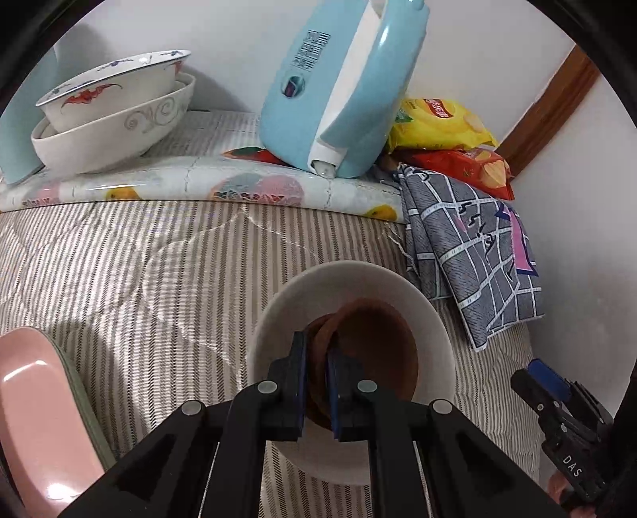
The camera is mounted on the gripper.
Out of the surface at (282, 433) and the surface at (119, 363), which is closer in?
The surface at (282, 433)
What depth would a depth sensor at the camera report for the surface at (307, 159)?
About 21.4 centimetres
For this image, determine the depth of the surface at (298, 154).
About 21.4 centimetres
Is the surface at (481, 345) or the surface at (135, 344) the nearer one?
The surface at (135, 344)
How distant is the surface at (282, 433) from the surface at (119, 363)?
About 13.2 centimetres
